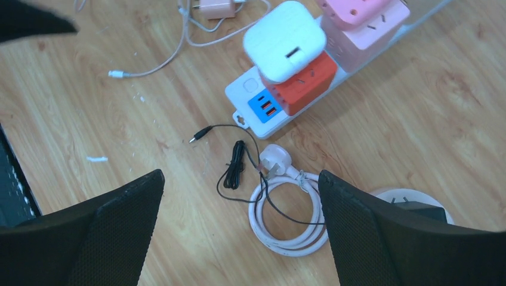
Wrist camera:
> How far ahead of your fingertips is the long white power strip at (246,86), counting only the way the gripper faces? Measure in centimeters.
Roughly 17.2 centimetres.
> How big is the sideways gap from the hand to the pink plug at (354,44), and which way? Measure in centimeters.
Looks like 10.4 centimetres to the right.
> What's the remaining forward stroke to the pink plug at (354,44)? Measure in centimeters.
The pink plug at (354,44) is 14.6 centimetres ahead.
